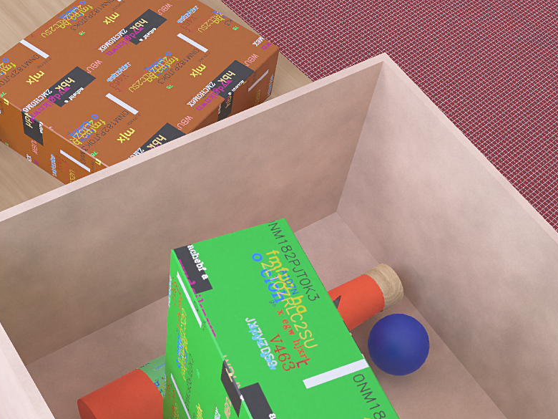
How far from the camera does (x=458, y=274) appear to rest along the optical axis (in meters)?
0.63

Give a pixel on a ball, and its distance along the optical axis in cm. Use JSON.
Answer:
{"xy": [398, 344], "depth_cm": 62.6}

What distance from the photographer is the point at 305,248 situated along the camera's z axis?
71.0cm

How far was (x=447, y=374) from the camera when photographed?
26.09 inches

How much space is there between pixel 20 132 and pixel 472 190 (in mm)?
344

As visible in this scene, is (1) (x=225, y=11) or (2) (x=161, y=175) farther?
(1) (x=225, y=11)

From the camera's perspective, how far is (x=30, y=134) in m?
0.70

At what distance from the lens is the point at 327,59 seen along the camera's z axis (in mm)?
1867

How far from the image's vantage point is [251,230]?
43.3 cm

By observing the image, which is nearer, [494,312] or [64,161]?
[494,312]

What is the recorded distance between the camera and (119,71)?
0.72 meters

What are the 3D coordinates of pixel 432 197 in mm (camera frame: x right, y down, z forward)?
(102, -8, 617)

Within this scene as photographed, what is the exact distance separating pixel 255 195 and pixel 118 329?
0.14 meters

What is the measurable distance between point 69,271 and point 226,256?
18.0cm

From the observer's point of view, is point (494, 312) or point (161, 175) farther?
point (494, 312)

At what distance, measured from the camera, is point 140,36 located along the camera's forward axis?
0.74 m

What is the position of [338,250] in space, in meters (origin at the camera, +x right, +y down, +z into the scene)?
(0.045, 0.031, 0.714)

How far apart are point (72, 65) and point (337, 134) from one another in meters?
0.22
